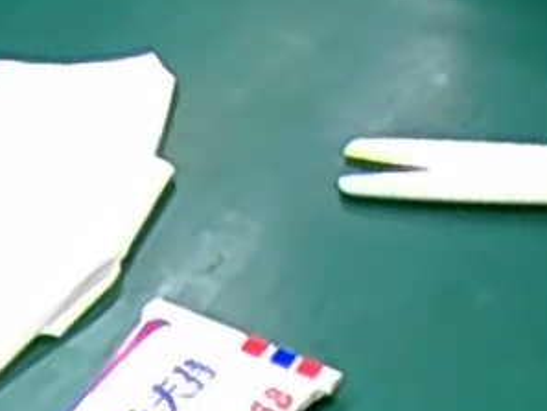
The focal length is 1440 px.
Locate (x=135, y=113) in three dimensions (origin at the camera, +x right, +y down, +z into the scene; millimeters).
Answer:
(-39, -26, 414)

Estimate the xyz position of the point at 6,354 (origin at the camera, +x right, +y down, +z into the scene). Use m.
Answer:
(-0.063, 0.035, 0.347)

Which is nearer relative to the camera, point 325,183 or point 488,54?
point 325,183

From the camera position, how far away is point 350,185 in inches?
15.44

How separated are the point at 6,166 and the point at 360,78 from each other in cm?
10.9

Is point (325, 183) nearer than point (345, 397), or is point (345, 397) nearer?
point (345, 397)

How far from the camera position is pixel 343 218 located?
384mm

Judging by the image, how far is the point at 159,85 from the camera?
0.427 meters

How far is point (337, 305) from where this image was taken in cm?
36.0

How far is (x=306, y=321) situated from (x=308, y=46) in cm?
12.7

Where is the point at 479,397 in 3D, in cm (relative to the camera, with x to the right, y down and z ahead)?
(4.8, 4.5, 33.5)

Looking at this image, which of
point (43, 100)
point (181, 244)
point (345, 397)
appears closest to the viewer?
point (345, 397)

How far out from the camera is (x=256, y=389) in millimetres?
320

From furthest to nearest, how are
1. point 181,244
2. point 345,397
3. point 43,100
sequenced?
point 43,100
point 181,244
point 345,397

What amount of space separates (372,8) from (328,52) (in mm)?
24

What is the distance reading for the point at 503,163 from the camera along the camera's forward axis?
393 mm

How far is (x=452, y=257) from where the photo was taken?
1.222ft

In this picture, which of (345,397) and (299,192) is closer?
(345,397)

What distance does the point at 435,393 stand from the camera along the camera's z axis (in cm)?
33.7

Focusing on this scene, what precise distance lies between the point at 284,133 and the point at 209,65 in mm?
48

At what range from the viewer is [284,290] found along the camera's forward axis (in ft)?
1.192

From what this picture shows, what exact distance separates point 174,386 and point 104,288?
0.183 ft

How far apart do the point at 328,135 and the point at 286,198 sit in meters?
0.030
